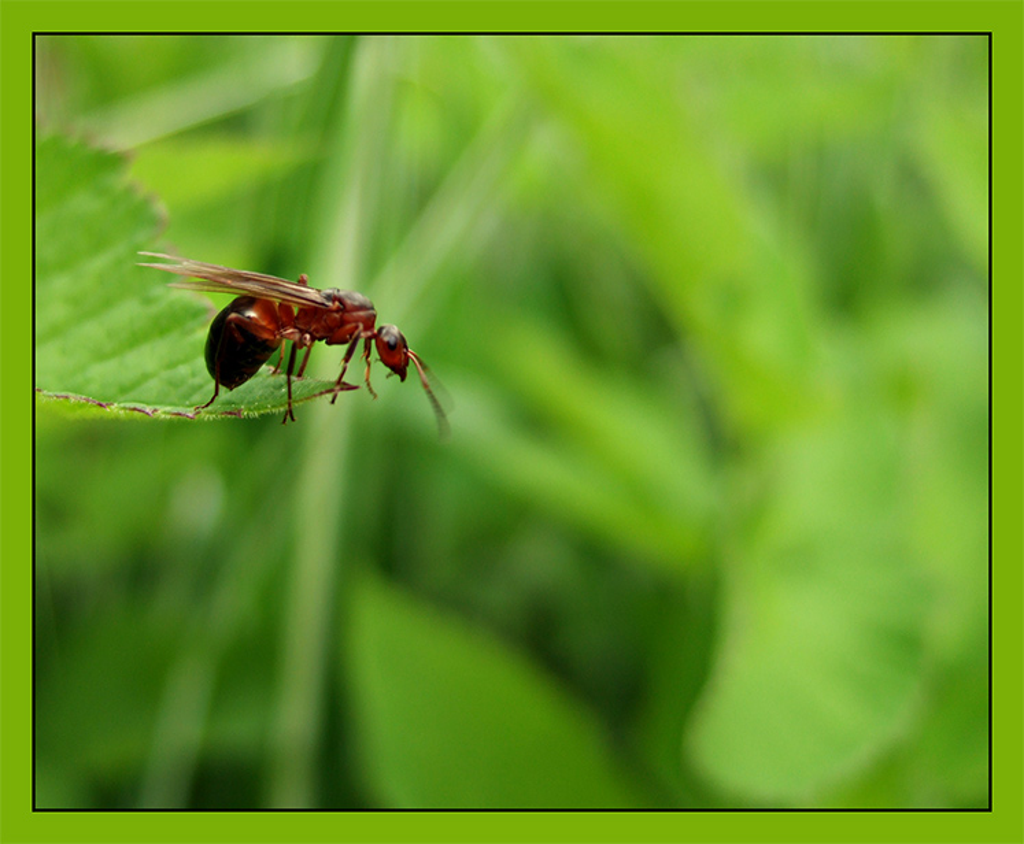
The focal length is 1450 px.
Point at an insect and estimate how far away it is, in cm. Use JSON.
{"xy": [294, 324], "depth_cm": 6.5}
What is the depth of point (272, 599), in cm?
9.4
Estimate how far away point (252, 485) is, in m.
0.09
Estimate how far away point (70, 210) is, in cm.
6.3
